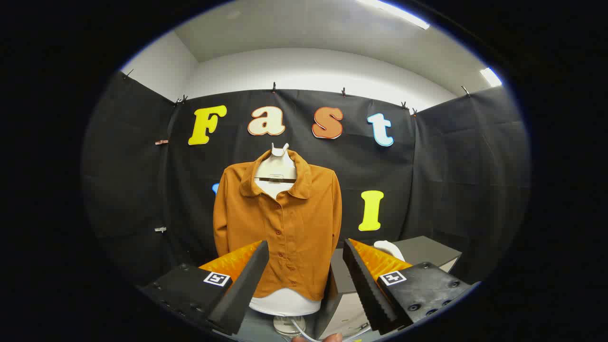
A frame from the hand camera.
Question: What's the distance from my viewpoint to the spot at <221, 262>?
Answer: approx. 8.8 centimetres

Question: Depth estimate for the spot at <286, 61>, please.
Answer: approx. 94.1 centimetres

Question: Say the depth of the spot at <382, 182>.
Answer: approx. 95.8 centimetres

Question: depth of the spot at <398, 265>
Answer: approx. 8.0 centimetres

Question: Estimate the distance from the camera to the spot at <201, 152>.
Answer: approx. 80.2 centimetres

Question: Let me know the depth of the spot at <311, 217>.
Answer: approx. 47.4 centimetres

